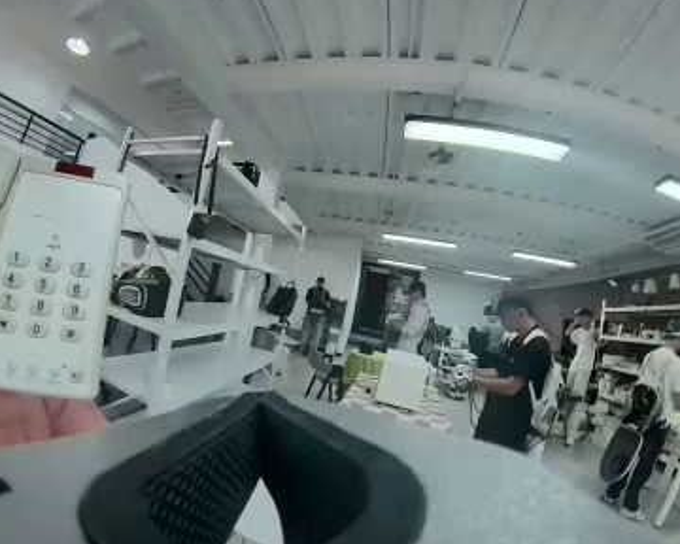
Which is nearer to us in this shot, pixel [261, 108] or pixel [276, 197]? Format: JSON
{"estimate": "pixel [261, 108]"}

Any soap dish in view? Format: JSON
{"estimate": false}

Depth estimate for pixel [99, 110], please. Use metres. Format: JSON
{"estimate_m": 4.71}

